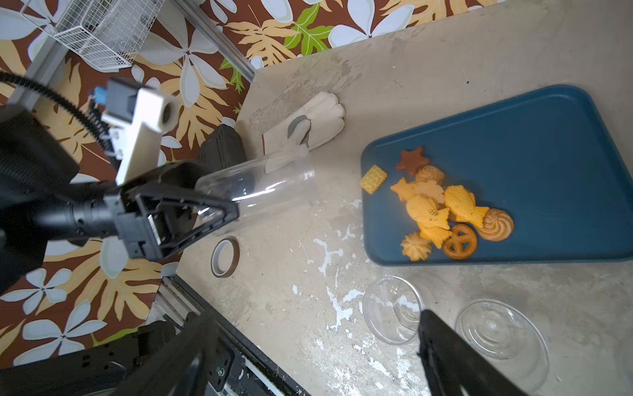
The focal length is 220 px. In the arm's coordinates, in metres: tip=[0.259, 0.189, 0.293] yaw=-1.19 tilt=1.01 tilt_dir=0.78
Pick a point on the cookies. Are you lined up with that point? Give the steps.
Cookies: at (442, 209)
Spot straight below the gripper: (421, 314)
Error right in the picture ≈ 0.056 m
Error up in the picture ≈ 0.128 m
Picture right, in the arm's axes = (cos(yaw), sin(yaw)) = (cos(-1.19), sin(-1.19)) = (0.372, -0.928)
Picture up, in the arm's axes = (-sin(yaw), cos(yaw)) = (0.928, 0.372)
Move = error right × picture right + error up × picture up = 0.056 × (0.372, -0.928) + 0.128 × (0.928, 0.372) = (0.140, -0.004) m
Goal = tip + move = (0.259, 0.189) + (0.140, -0.004) = (0.399, 0.185) m
Distance to move = √(0.140² + (-0.004)²) = 0.140 m
Lined up (within 0.02 m)? 0.140 ≥ 0.02, so no
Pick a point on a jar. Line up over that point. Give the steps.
Jar: at (260, 188)
Spot straight below the gripper: (421, 314)
Error right in the picture ≈ -0.091 m
Error up in the picture ≈ 0.103 m
Picture right, in the arm's axes = (cos(yaw), sin(yaw)) = (cos(-1.19), sin(-1.19)) = (0.372, -0.928)
Picture up, in the arm's axes = (-sin(yaw), cos(yaw)) = (0.928, 0.372)
Move = error right × picture right + error up × picture up = -0.091 × (0.372, -0.928) + 0.103 × (0.928, 0.372) = (0.062, 0.123) m
Goal = tip + move = (0.259, 0.189) + (0.062, 0.123) = (0.321, 0.312) m
Distance to move = √(0.062² + 0.123²) = 0.138 m
Lined up before the move (within 0.02 m)? 0.138 ≥ 0.02, so no
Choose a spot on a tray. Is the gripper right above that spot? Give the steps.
Tray: at (531, 154)
Spot straight below the gripper: (421, 314)
Error right in the picture ≈ 0.174 m
Error up in the picture ≈ 0.185 m
Picture right, in the arm's axes = (cos(yaw), sin(yaw)) = (cos(-1.19), sin(-1.19)) = (0.372, -0.928)
Picture up, in the arm's axes = (-sin(yaw), cos(yaw)) = (0.928, 0.372)
Move = error right × picture right + error up × picture up = 0.174 × (0.372, -0.928) + 0.185 × (0.928, 0.372) = (0.236, -0.093) m
Goal = tip + move = (0.259, 0.189) + (0.236, -0.093) = (0.495, 0.096) m
Distance to move = √(0.236² + (-0.093)²) = 0.254 m
Lined up (within 0.02 m)? 0.254 ≥ 0.02, so no
